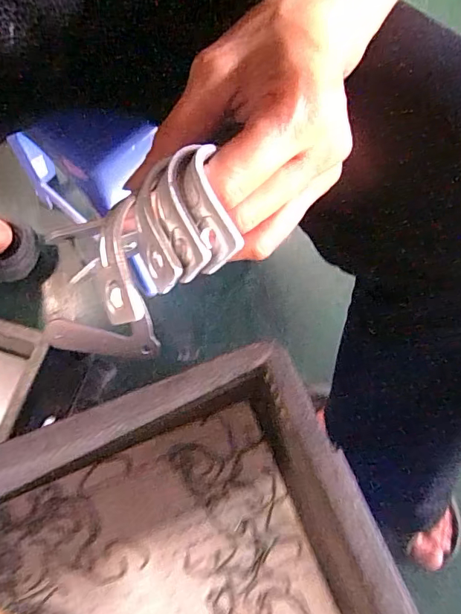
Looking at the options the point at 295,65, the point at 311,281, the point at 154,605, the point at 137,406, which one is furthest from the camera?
the point at 311,281

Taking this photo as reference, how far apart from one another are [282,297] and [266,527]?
0.372m

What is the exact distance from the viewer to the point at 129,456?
0.350 metres

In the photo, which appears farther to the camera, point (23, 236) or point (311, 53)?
point (23, 236)

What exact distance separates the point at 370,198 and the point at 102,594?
1.085 ft

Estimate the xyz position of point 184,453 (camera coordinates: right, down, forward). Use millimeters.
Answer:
(-35, 111, 351)

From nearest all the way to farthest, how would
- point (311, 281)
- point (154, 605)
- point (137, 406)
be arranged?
point (137, 406) < point (154, 605) < point (311, 281)

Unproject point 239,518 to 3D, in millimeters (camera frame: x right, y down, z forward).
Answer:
(7, 154, 336)

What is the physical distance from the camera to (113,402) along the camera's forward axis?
25.2 centimetres

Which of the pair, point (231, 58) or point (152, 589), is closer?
point (231, 58)

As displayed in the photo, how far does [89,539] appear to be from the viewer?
1.104 feet

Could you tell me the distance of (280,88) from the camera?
158mm

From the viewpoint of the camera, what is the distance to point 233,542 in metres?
0.332

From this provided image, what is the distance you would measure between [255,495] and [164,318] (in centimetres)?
36.0

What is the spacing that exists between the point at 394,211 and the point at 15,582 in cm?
36.4

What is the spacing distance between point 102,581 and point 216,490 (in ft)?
0.332

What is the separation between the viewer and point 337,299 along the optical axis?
62.9 cm

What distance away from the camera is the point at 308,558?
1.060ft

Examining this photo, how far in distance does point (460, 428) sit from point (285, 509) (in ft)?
0.439

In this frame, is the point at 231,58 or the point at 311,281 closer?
the point at 231,58

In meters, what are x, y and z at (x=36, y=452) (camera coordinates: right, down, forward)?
(-0.105, 0.079, 0.250)

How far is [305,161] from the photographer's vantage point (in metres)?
0.169

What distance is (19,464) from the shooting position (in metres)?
0.251
